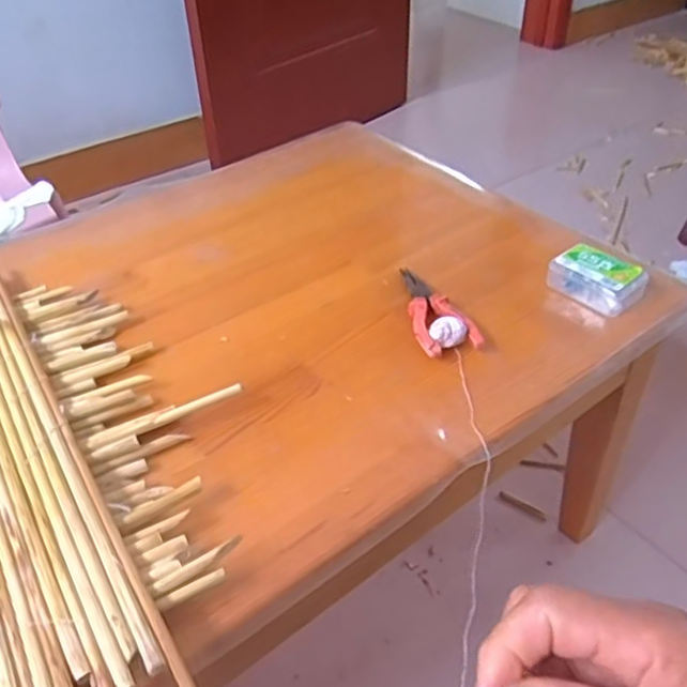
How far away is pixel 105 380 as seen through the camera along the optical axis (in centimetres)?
62.8

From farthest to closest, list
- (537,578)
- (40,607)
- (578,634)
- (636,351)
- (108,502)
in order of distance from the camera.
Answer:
1. (537,578)
2. (636,351)
3. (108,502)
4. (40,607)
5. (578,634)

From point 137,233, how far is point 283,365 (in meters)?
0.290

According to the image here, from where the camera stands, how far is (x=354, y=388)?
625mm

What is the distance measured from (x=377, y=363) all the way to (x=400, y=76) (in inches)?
57.45

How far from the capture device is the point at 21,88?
1.585 m

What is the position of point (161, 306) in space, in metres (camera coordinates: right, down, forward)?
(-0.190, -0.038, 0.715)

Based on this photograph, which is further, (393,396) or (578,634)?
(393,396)

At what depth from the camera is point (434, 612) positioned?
2.966 feet

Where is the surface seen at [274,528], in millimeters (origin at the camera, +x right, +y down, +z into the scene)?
(-52, 138, 514)

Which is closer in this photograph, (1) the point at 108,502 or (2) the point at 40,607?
(2) the point at 40,607

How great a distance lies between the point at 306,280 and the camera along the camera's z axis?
74.7cm

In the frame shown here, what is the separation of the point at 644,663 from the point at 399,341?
1.560 ft

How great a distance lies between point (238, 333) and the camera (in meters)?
0.683

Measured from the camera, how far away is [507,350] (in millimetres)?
664

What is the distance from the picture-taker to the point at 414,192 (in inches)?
34.91

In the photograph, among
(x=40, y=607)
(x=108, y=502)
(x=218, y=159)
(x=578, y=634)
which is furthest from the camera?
(x=218, y=159)

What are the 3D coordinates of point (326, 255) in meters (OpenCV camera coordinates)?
(-0.019, -0.101, 0.785)

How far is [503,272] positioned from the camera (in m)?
0.760

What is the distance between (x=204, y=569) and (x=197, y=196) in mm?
531

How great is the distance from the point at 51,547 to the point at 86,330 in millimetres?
258

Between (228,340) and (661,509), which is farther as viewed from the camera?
(661,509)

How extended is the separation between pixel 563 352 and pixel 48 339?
1.621ft
